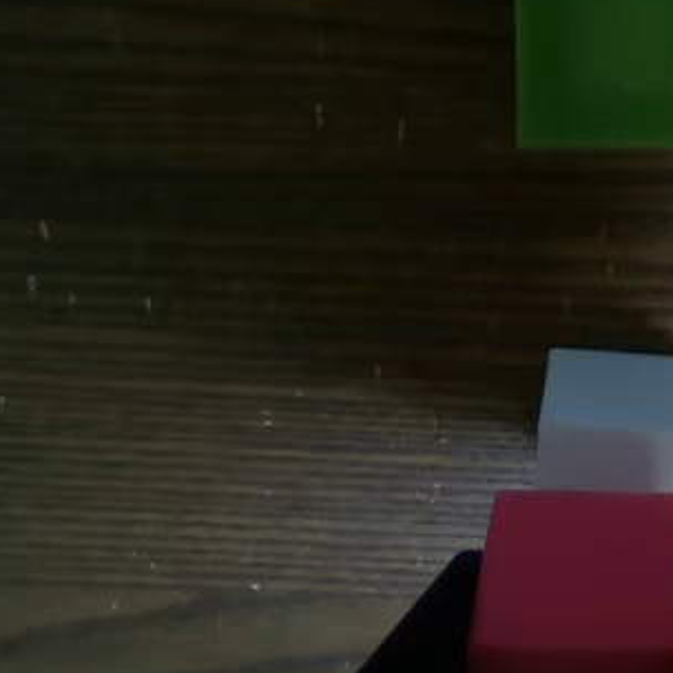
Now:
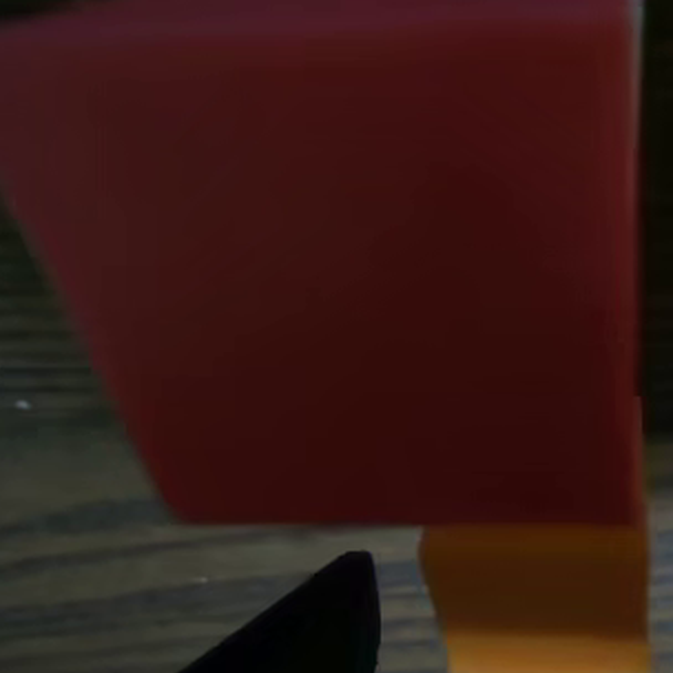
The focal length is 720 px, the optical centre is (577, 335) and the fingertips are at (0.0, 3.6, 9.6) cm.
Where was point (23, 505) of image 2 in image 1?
[227, 657]
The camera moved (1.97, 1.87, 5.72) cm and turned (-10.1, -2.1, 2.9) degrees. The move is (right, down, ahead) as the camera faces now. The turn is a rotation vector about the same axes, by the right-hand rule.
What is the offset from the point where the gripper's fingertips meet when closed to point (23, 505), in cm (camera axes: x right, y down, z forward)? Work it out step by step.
In image 1: (227, 657)
Lens distortion: small
With the camera's turn undone = (227, 657) rotated by (10.1, 2.1, -2.9) degrees = (291, 526)
Shift in x = 291 - 23 = 268 px
Pixels from centre = 291 - 577 = -286 px
Depth = (focal length * move right - pixels from centre * move ahead) / shift = (720 * 1.97 - (-286) * 5.72) / 268 = (1418.4 - (-1635.92)) / 268 = 3054.32 / 268 = 11.4 cm
Right of the camera = (x - centre x) * depth / focal length = (23 - 577) * 11.4 / 720 = -8.8 cm
Down from the camera = (y - centre y) * depth / focal length = (505 - 335) * 11.4 / 720 = 2.7 cm
From the fingertips = (right, down, depth) - fingertips = (-8.8, 2.7, 11.4) - (0.0, 3.6, 9.6) = (-8.8, -0.9, 1.8) cm
Between the fingers? no
